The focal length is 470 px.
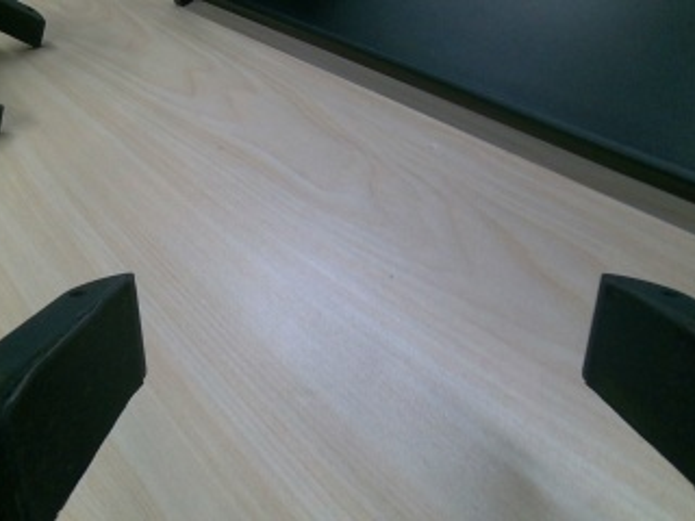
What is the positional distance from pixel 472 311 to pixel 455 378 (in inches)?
0.95

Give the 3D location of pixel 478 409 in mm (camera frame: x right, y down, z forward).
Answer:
(38, 43, 140)

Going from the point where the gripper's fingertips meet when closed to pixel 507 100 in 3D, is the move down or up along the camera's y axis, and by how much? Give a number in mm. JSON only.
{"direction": "up", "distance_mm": 70}

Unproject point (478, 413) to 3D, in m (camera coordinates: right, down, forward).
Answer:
(0.038, 0.044, 0.139)

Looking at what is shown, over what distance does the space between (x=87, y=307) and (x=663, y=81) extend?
224 millimetres

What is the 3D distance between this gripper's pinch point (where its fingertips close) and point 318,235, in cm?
7.2

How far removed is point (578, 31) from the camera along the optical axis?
0.22 meters

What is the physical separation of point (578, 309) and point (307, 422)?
0.305 ft

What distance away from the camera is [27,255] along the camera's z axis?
0.19 m

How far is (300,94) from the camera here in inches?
9.22

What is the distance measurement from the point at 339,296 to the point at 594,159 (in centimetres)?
11.2

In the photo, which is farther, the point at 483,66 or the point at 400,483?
the point at 483,66

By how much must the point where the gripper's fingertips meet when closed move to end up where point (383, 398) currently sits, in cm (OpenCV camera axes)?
(0.8, 3.5, 3.1)

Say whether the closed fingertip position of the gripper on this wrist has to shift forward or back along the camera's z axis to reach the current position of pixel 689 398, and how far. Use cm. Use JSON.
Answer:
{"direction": "back", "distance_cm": 3.8}

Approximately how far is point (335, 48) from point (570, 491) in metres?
0.21

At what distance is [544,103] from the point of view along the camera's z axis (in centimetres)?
19.8

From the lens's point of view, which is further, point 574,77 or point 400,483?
point 574,77

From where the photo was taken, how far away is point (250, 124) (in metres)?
0.22

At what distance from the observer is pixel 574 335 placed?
0.492ft

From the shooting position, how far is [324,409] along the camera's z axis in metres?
0.14

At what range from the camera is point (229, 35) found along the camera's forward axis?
0.904 feet

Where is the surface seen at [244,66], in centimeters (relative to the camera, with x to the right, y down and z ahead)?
(-5.7, -10.6, 25.5)

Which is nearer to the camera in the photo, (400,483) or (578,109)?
(400,483)

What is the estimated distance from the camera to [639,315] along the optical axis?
8.3 cm
